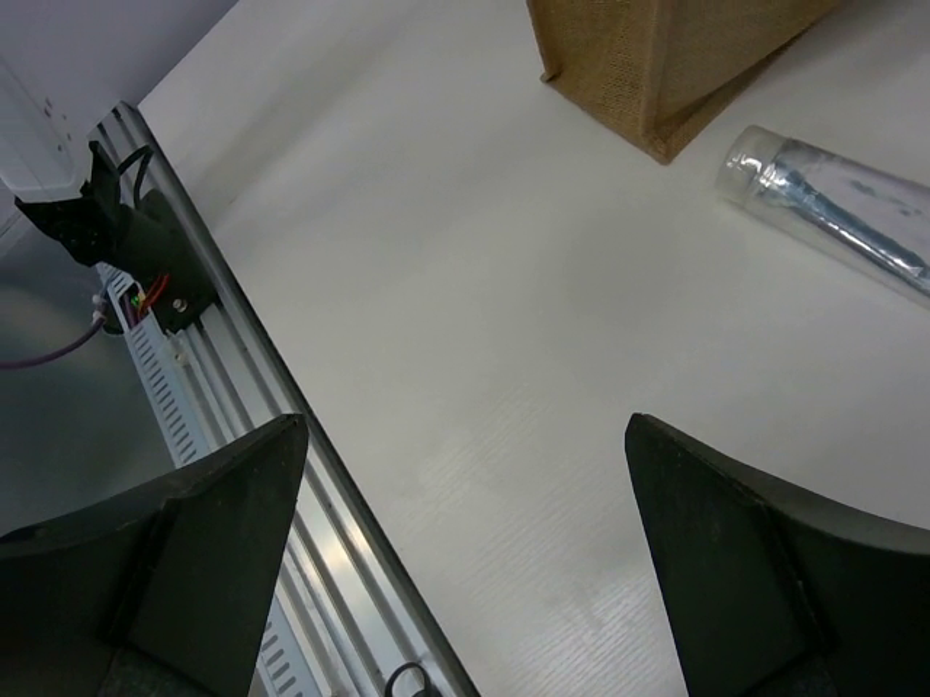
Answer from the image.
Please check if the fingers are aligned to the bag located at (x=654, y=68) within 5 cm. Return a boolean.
False

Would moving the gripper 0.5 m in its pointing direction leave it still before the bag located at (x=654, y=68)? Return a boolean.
False

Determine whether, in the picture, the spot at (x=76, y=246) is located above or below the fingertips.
Above

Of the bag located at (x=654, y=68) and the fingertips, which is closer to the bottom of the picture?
The fingertips

